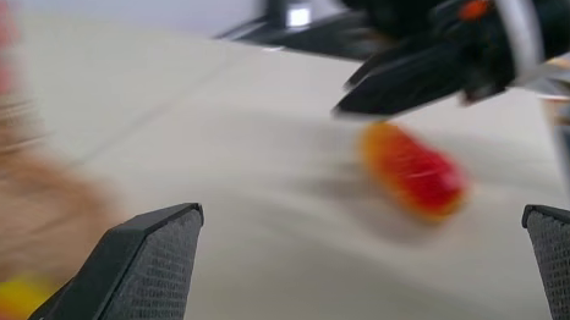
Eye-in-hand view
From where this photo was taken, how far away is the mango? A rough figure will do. 331 mm
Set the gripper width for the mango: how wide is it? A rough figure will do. 47 mm
